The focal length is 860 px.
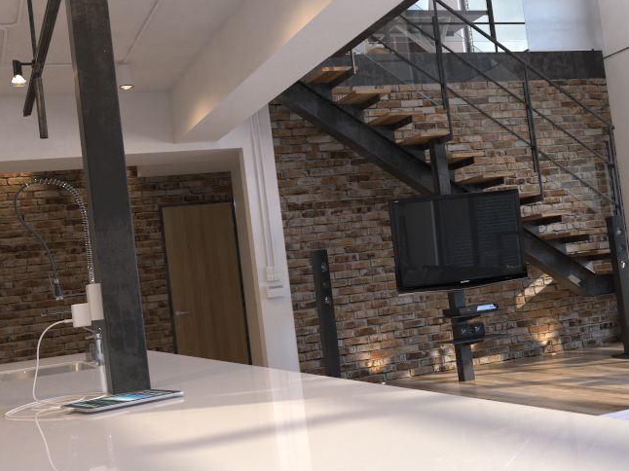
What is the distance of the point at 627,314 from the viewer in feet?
24.0

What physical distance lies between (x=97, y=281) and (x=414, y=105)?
604 cm

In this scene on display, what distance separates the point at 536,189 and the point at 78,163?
4301 millimetres

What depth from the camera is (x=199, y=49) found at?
239 inches

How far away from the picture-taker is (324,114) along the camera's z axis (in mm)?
7153

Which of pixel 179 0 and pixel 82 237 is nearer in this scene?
pixel 179 0

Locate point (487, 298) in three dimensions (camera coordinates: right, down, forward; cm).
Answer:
(162, 59, 809)

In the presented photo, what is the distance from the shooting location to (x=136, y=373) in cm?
227

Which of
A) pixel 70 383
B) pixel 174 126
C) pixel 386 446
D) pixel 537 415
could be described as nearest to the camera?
pixel 386 446

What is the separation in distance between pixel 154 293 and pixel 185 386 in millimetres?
6609

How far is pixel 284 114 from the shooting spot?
24.7 feet

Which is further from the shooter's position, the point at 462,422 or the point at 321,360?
the point at 321,360

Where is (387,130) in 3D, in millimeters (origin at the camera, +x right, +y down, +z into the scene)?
(609, -878, 7270)

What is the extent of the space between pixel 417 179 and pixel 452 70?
0.96m

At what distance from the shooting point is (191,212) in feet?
29.3

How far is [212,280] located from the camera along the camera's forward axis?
29.3 feet

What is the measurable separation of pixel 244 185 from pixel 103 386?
4958 millimetres

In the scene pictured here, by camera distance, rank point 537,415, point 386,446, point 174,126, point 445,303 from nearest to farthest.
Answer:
1. point 386,446
2. point 537,415
3. point 174,126
4. point 445,303

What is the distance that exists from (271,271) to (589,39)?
13.6 feet

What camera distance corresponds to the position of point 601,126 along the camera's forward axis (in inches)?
346

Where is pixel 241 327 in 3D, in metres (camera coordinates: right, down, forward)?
(-0.76, 0.96, 9.01)

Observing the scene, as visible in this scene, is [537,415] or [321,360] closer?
[537,415]

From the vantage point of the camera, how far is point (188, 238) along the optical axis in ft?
29.2
